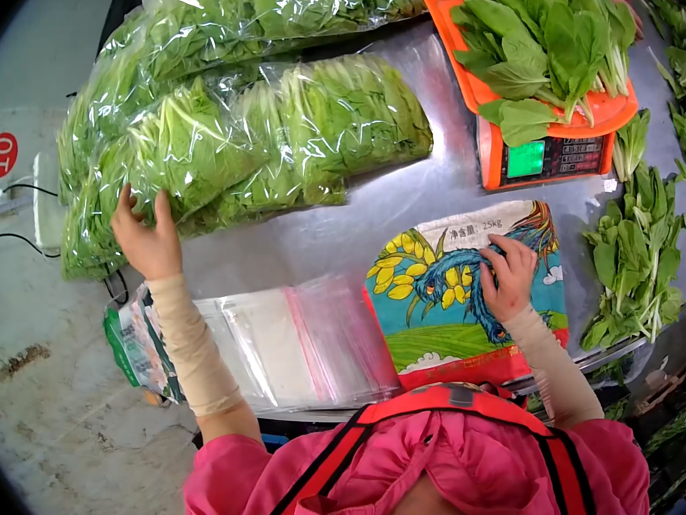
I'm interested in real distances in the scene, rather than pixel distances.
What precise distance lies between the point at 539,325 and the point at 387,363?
10.46 inches

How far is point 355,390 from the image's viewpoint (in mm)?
481

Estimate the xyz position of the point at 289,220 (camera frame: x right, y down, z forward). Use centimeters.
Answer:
(-9.1, -6.1, 45.3)

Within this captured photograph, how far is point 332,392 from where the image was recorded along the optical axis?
490mm

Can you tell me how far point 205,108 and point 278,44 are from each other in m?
0.155

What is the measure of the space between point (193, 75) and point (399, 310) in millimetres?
502

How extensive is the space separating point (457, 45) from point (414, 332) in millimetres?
427

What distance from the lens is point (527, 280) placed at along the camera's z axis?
33.2cm

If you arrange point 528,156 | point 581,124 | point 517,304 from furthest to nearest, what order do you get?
point 517,304 > point 528,156 > point 581,124

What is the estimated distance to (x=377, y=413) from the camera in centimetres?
23.9

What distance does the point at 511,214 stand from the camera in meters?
0.348

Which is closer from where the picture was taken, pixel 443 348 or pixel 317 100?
pixel 317 100

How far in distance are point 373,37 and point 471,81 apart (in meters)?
0.216

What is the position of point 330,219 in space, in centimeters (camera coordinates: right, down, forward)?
(-2.1, -6.0, 43.4)

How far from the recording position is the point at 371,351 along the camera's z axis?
461 mm

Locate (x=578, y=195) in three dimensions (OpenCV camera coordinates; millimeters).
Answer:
(378, -99, 310)

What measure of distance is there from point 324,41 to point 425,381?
0.611 meters

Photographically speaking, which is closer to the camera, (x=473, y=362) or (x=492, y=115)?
(x=492, y=115)

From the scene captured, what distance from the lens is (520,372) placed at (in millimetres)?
393

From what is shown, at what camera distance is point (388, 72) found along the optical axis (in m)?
0.319

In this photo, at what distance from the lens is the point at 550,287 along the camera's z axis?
35.8 cm

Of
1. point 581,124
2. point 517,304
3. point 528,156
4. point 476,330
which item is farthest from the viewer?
point 476,330

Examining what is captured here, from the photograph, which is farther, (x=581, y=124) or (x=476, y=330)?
(x=476, y=330)
